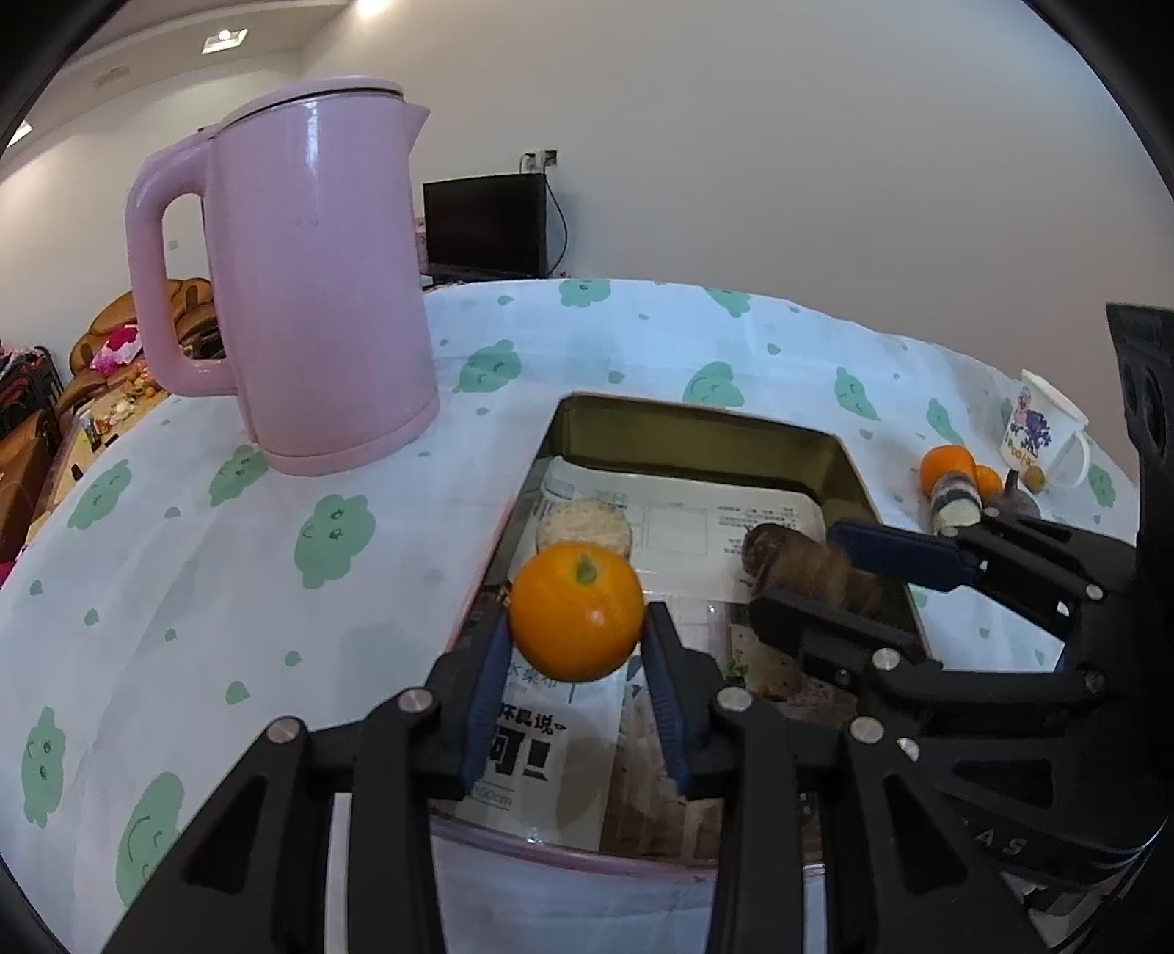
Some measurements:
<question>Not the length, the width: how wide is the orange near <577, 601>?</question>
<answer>32 mm</answer>
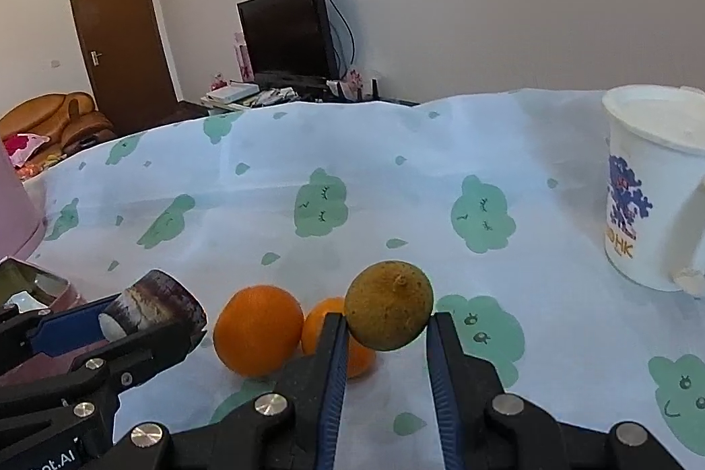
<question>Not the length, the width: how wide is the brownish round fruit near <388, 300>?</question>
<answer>25 mm</answer>
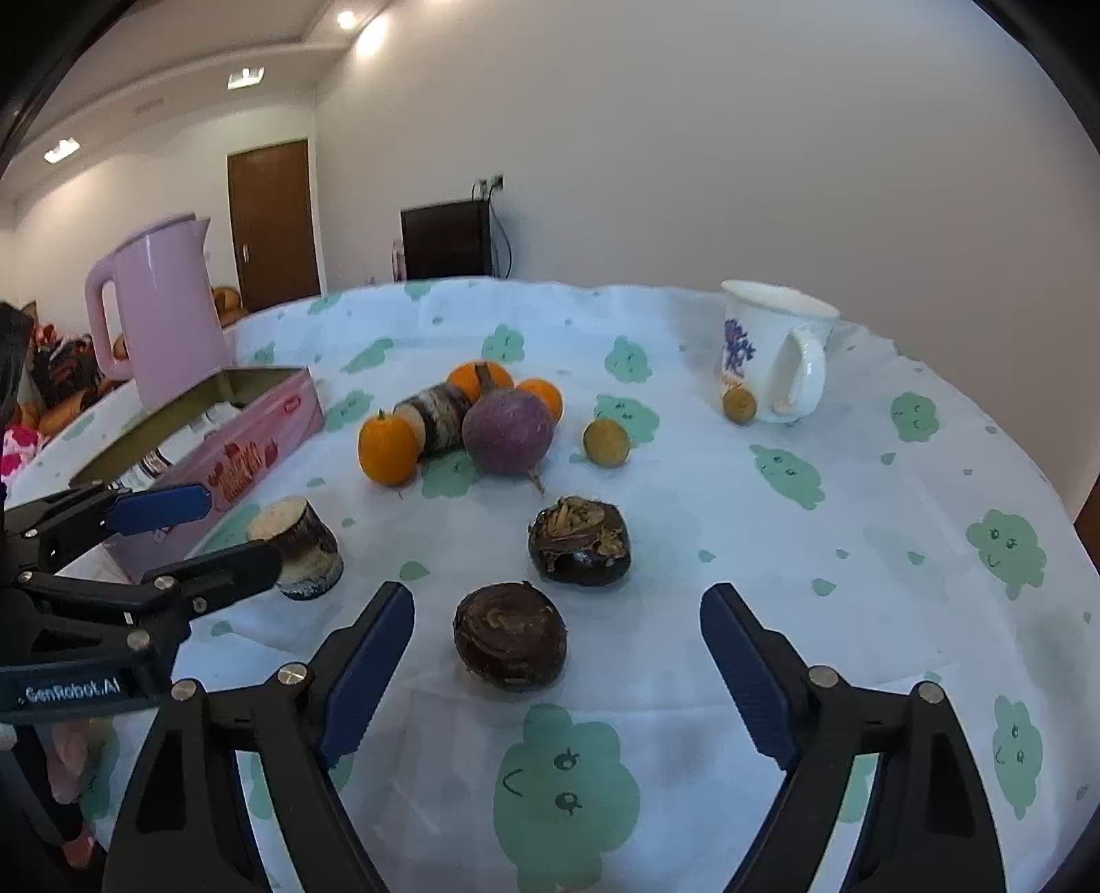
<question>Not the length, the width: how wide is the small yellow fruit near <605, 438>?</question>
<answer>27 mm</answer>
